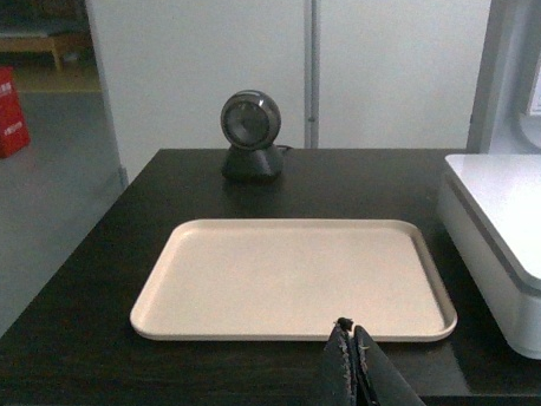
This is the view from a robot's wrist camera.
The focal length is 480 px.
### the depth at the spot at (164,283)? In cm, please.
I'd say 50.8 centimeters.

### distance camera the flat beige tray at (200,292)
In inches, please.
About 19.4 inches from the camera.

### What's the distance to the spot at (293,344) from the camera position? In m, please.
Approximately 0.416 meters.

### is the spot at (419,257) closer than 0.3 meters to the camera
Nope.

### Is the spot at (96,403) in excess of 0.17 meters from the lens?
Yep.

